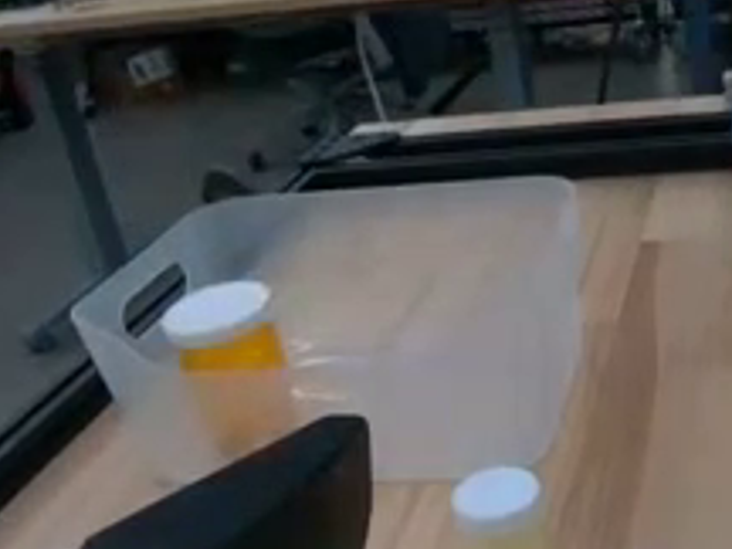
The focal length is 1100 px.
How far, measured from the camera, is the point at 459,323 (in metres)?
0.584

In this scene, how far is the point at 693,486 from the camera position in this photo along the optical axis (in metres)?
0.403

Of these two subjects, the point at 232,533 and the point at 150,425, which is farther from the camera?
the point at 150,425

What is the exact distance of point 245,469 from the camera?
0.313 ft

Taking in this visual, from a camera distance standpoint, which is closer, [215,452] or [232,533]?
[232,533]

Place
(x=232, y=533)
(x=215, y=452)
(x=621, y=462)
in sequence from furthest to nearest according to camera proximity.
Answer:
(x=215, y=452)
(x=621, y=462)
(x=232, y=533)

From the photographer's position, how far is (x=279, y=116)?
13.870 feet

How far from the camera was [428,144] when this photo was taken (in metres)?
0.859

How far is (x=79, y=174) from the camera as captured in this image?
308.9 cm

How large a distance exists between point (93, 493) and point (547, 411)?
7.85 inches

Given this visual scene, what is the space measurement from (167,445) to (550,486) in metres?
0.173

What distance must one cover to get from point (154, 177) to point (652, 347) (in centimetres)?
342.8

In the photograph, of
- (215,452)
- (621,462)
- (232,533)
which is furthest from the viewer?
(215,452)

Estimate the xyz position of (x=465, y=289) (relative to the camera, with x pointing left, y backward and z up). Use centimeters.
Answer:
(-5.4, -57.9, -0.8)

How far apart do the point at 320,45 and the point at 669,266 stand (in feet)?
13.852

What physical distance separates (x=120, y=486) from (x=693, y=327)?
0.885 ft

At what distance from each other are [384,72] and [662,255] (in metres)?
3.262

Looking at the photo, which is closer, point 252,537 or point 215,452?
point 252,537

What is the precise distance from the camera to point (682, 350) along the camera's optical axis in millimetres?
501

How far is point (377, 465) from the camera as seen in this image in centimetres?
46.5

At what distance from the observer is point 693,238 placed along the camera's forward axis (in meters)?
0.613

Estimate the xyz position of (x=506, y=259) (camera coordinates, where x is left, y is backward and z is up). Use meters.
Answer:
(-0.073, -0.563, 0.008)

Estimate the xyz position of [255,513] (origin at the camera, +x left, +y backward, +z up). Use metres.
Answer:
(0.008, -0.086, -0.018)
